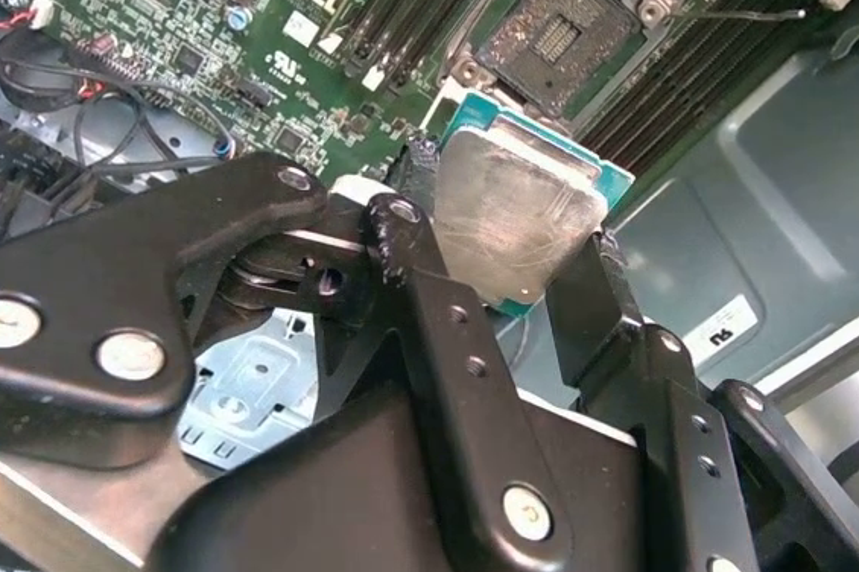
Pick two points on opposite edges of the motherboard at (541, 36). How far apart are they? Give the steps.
Real size ≈ 34.8 cm
Endpoints: (53, 36), (808, 36)
Size in the image = 808 − 53 = 755 px
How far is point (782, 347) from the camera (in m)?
0.201
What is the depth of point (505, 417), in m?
0.072
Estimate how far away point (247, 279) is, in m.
0.099
